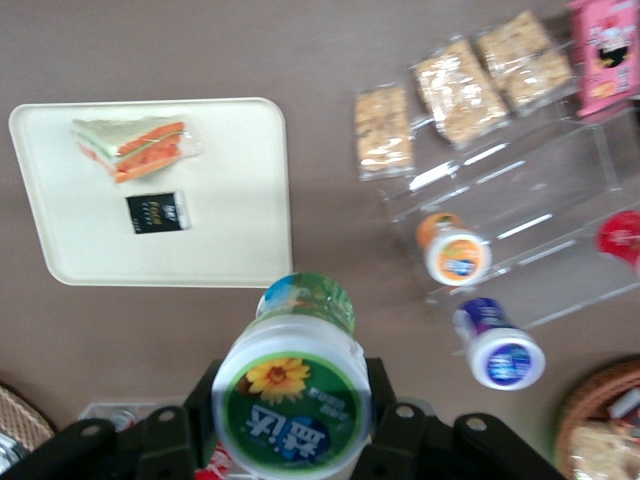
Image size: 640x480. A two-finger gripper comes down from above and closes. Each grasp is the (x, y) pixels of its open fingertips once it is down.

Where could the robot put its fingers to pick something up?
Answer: [[418, 269], [484, 228]]

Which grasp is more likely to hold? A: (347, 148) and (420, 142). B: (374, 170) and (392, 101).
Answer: A

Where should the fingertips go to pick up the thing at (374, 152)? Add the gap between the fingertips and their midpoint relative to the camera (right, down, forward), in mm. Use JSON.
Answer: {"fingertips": [[349, 135], [417, 127]], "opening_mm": 83, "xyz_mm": [71, -134, 472]}

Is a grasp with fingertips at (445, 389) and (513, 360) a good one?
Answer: No

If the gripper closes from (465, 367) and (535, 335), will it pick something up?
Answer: Yes

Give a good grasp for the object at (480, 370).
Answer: [[457, 363], [536, 325]]

